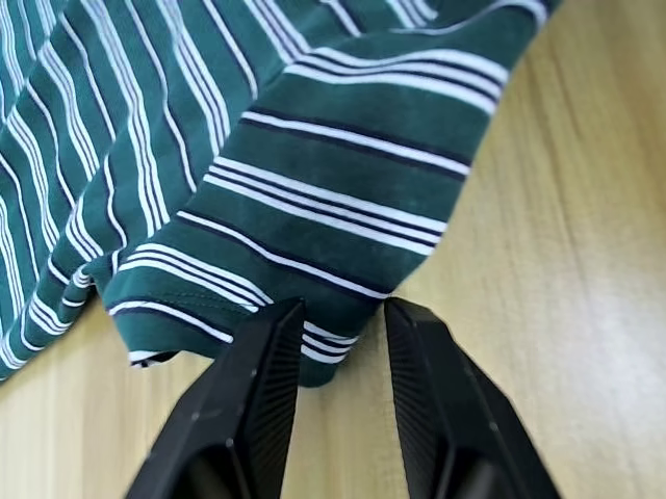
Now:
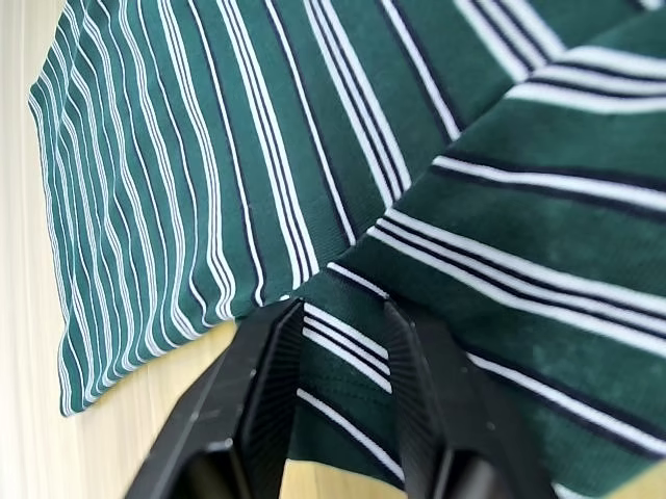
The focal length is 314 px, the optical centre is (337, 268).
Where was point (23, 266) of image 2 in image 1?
out of view
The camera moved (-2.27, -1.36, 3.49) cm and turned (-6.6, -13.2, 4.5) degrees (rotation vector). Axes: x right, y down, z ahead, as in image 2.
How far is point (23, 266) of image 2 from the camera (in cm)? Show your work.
Match in image 1: out of view, so can't triangulate
Depth by eye ≈ 27.4 cm
